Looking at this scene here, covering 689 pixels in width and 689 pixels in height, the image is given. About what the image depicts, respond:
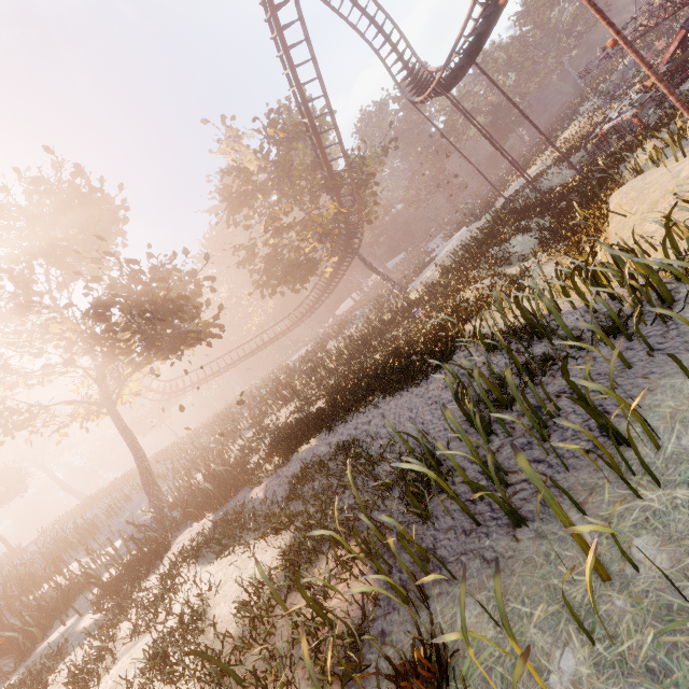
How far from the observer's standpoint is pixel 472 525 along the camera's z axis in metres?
3.89

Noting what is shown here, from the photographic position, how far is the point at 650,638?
215 cm

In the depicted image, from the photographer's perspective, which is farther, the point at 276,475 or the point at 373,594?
the point at 276,475

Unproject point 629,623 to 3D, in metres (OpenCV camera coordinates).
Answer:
(1.88, 1.85, 2.28)

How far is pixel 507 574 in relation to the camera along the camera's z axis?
3.13 m

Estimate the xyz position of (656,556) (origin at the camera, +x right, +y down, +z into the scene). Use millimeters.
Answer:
(2248, 1526, 2484)

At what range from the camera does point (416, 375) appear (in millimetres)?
9703

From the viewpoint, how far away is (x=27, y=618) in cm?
1057

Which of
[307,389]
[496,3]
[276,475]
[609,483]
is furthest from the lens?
[307,389]

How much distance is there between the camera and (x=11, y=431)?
14.3 meters

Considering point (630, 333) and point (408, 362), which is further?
point (408, 362)

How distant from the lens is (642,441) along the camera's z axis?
3.32 metres

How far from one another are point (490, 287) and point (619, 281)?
7841 millimetres

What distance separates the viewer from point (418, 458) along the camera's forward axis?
18.2 ft

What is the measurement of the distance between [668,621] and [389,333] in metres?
19.9

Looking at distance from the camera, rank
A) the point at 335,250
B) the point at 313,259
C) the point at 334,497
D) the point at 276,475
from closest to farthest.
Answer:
1. the point at 334,497
2. the point at 276,475
3. the point at 313,259
4. the point at 335,250

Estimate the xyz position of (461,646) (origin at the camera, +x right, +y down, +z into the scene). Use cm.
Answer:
(98, 252, 288)

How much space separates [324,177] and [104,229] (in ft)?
50.1

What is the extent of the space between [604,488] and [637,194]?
12284mm

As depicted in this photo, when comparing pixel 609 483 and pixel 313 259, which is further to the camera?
pixel 313 259

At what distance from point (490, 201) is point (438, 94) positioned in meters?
20.2

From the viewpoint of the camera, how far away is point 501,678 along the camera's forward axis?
250 centimetres

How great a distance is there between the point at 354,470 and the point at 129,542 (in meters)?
10.6
